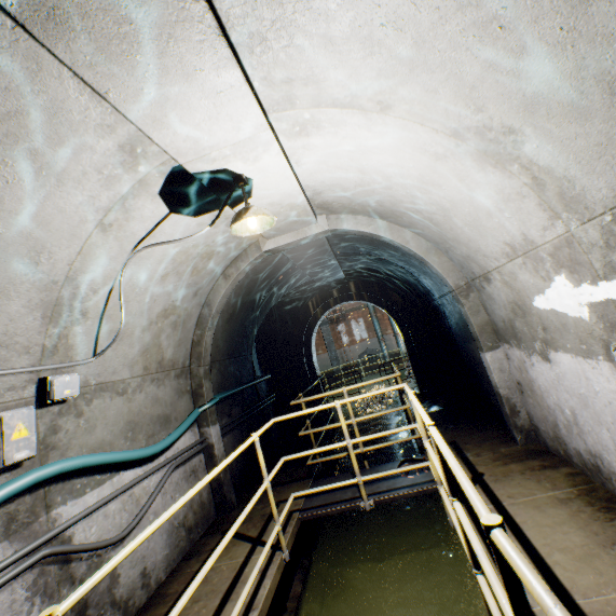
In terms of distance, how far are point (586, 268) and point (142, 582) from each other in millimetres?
4919

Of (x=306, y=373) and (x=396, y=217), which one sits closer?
(x=396, y=217)

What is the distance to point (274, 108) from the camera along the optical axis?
2.68 m

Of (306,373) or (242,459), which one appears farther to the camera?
(306,373)

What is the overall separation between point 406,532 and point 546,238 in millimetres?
4611

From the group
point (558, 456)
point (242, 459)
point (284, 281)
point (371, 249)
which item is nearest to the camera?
point (558, 456)

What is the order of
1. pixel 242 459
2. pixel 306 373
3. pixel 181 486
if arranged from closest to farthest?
pixel 181 486 → pixel 242 459 → pixel 306 373

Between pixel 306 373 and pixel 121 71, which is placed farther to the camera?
pixel 306 373

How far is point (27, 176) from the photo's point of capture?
230cm

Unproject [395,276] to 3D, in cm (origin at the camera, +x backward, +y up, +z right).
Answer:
(-887, 82, 226)

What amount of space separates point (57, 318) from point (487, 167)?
12.4 ft

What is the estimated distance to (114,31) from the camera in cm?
171

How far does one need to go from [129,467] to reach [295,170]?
373cm

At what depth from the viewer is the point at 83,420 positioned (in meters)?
3.42

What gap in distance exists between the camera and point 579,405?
3.12m

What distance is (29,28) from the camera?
5.24 ft

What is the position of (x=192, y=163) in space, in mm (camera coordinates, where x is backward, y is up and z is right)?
(-2920, 1230, -976)

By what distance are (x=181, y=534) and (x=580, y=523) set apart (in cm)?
424

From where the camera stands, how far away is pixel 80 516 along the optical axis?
10.1ft

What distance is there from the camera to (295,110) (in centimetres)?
272

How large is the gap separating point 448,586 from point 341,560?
5.16 feet

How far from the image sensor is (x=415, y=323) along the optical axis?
11.5 meters

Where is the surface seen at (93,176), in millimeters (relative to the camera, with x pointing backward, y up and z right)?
(-2639, 1007, -1635)
